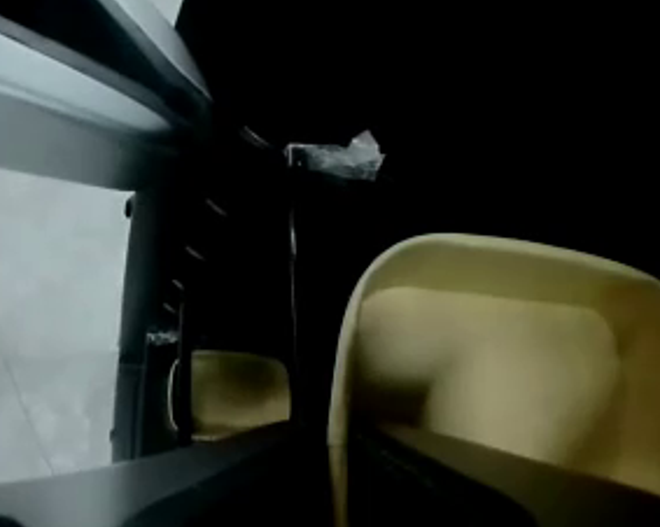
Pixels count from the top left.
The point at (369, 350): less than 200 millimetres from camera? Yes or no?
Yes

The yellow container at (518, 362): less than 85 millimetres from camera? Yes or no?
No

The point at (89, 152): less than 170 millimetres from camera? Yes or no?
Yes

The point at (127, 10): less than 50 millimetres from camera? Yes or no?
No

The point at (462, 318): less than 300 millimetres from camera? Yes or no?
Yes

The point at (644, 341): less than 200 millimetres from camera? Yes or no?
Yes

